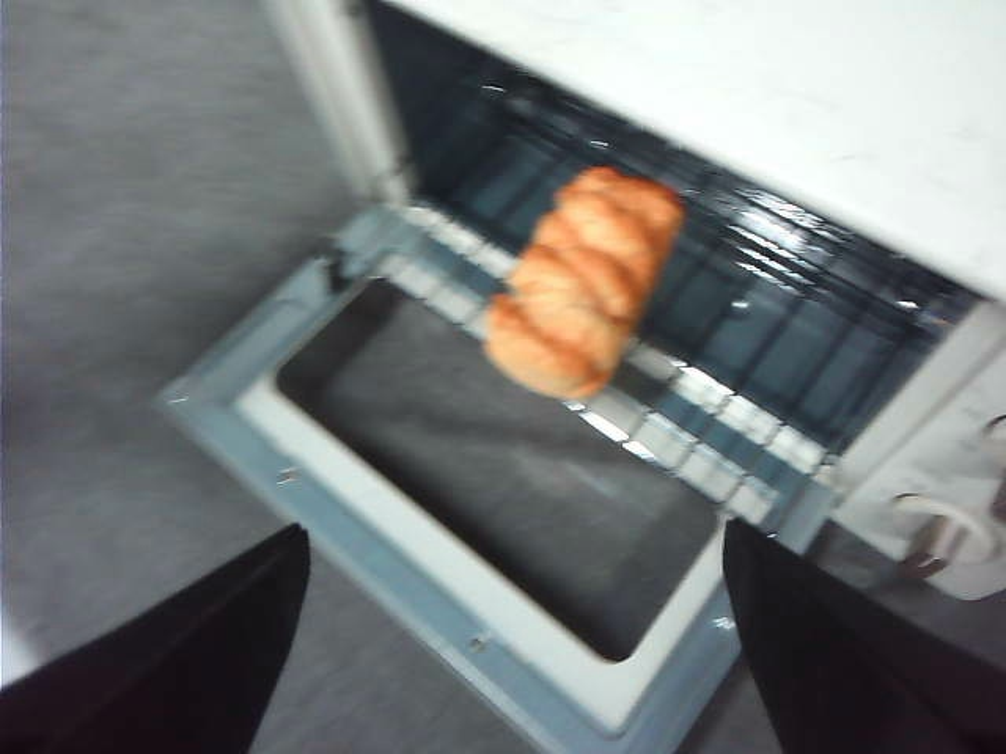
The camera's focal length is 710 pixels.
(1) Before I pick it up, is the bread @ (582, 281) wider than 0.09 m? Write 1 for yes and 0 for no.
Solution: 0
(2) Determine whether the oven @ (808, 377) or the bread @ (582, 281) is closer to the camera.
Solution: Between the oven @ (808, 377) and the bread @ (582, 281), the lens is nearest to the bread.
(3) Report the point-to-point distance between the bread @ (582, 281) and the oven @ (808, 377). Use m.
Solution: In the real scene, the bread @ (582, 281) and the oven @ (808, 377) are separated by 0.157 m, point to point.
